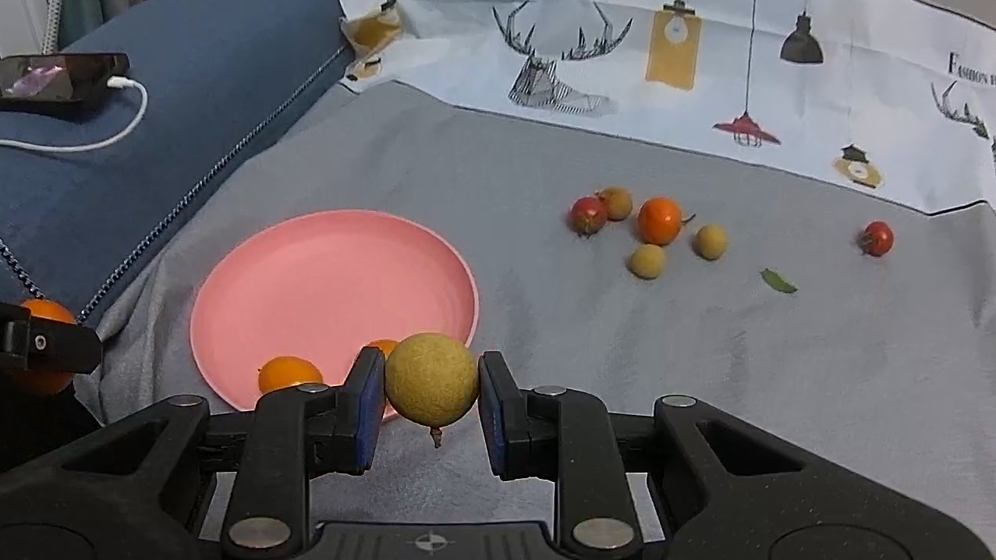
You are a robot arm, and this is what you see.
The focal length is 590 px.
| further back: the red fruit at (587, 216) or the phone at (63, 83) | The red fruit |
| the small round yellow fruit at (431, 371) aperture needed | 2.2 cm |
| farther from camera (the pink plate at (319, 287) vs the small round yellow fruit at (431, 371)) | The pink plate |
